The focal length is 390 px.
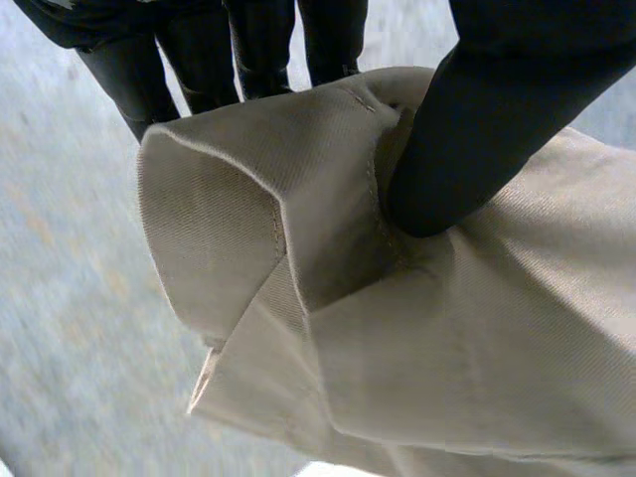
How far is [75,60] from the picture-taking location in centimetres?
68.6

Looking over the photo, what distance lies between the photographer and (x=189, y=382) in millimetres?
811
